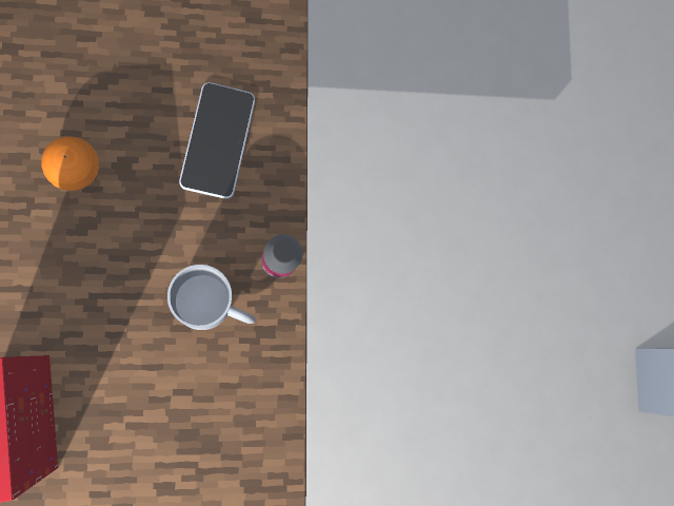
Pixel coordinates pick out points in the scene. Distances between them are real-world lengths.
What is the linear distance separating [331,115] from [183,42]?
966 millimetres

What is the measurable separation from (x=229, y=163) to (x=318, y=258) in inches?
36.30

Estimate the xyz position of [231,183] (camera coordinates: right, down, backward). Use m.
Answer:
(-0.148, -0.097, -1.006)

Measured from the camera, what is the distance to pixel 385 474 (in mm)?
1868

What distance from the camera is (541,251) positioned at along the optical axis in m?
2.01

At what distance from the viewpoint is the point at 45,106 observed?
0.99 meters

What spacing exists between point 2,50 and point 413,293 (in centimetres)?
122.5

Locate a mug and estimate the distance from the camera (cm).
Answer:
(202, 298), 98.4 cm

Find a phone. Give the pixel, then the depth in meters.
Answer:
(217, 140), 1.011 meters

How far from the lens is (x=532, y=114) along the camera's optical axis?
206.3cm

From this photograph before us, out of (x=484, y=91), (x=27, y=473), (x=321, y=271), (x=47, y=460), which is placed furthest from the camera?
(x=484, y=91)

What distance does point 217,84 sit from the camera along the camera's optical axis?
1.02 meters

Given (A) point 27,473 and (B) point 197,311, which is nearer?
(A) point 27,473

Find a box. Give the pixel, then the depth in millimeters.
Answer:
[25, 424], 807 millimeters

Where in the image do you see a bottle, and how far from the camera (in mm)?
[281,256], 902 mm

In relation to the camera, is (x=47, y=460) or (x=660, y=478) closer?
(x=47, y=460)

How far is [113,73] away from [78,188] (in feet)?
0.59

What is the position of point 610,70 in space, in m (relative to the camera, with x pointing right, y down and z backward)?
(0.806, -0.539, -2.120)

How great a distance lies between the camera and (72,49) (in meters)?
1.00

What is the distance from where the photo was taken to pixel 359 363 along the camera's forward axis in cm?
189.5

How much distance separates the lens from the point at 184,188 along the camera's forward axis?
997 mm
